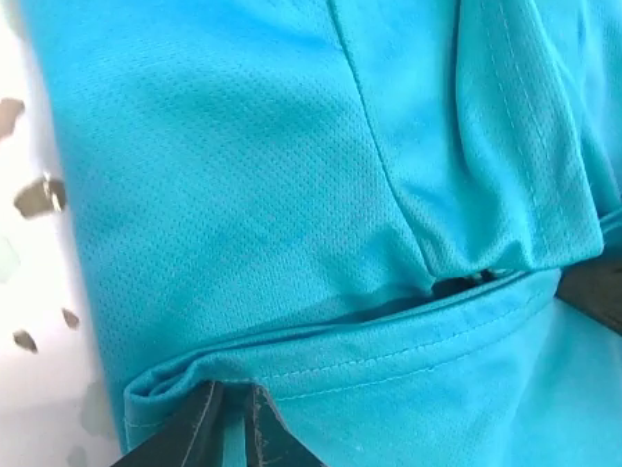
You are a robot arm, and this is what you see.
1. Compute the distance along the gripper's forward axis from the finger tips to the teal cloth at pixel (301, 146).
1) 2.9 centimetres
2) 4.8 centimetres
2
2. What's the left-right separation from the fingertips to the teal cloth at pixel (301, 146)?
Right by 1.9 centimetres
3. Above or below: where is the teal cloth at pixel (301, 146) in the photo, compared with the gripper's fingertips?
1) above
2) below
1
